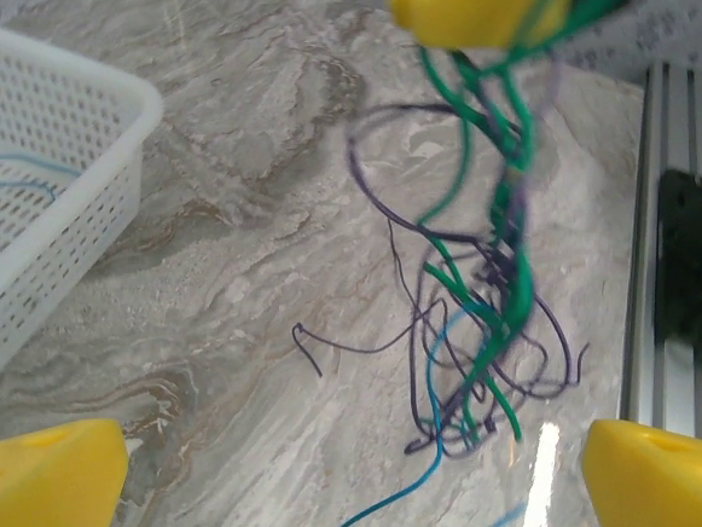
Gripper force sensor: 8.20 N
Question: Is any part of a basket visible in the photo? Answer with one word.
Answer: Yes

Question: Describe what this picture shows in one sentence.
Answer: A tangle of green, purple and blue strands hangs from a yellow gripper-like part over a marbled surface, with a white perforated basket to the left.

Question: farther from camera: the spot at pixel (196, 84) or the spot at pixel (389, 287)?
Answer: It's the spot at pixel (196, 84).

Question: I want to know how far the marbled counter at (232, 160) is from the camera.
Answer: It's 436 millimeters away.

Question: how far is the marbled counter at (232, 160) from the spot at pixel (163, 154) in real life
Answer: The distance is about 63 millimeters.

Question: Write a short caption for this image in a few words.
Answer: Tangled colorful strands above marbled surface

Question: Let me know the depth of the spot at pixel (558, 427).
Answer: The spot at pixel (558, 427) sits about 319 millimeters away.

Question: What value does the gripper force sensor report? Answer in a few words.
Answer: 8.20 N

